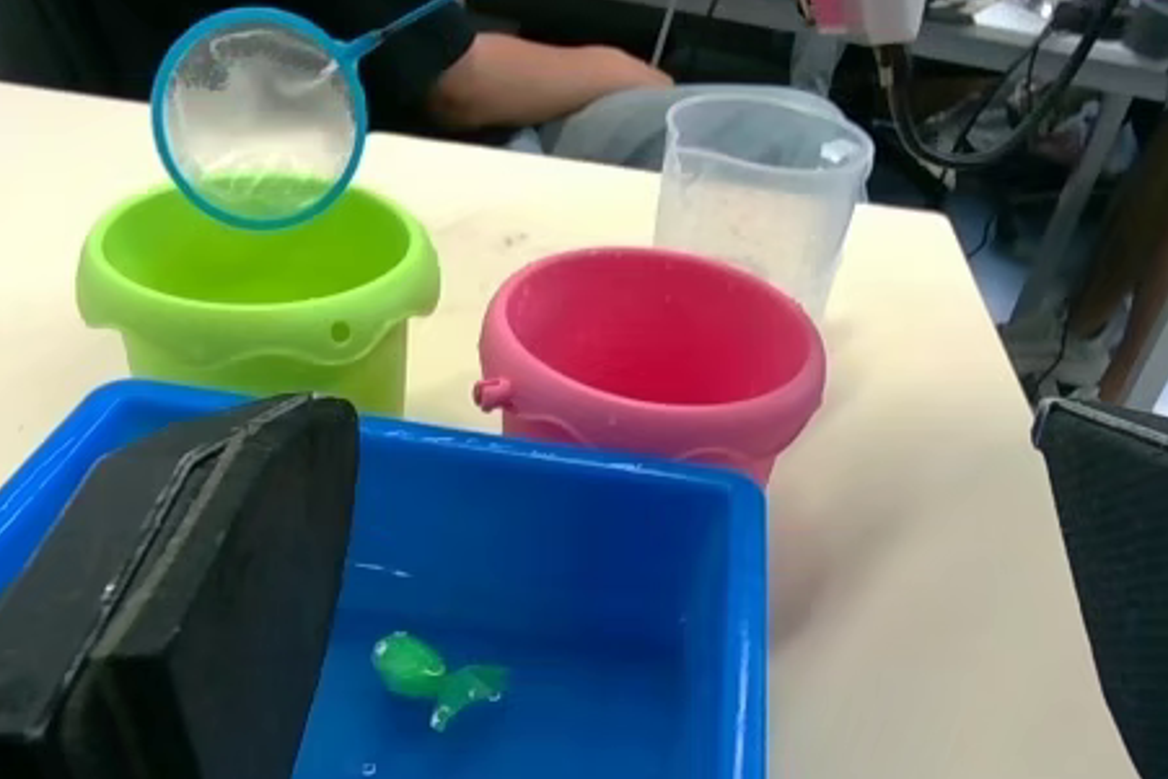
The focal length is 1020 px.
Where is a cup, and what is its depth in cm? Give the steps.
Pixel: (760, 182)
Edge pixels: (663, 155), (849, 219)
Size in the image = sqrt((849 - 663)^2 + (219 - 155)^2) = 197 px
Real size ≈ 8.3 cm
Depth = focal length * real size / size in the image = 1020 * 8.3 / 197 = 43.0 cm
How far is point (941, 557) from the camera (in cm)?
39.5
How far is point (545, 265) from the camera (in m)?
0.354
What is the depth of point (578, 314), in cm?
37.6
